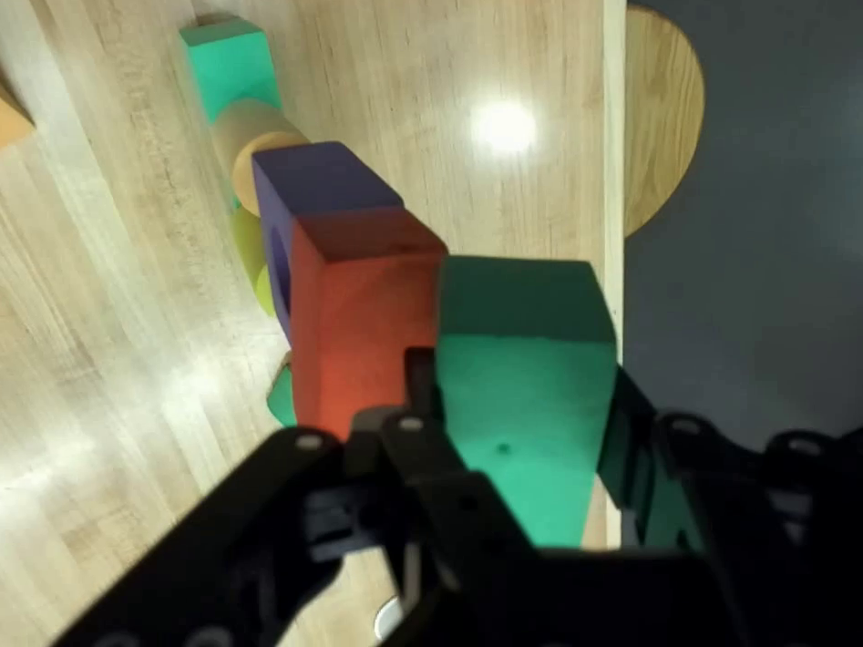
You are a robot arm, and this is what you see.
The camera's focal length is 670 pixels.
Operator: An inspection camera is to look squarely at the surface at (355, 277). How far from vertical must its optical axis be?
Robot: 2 degrees
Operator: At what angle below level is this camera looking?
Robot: 53 degrees
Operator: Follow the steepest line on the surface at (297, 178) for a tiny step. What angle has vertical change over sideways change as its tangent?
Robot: 89 degrees
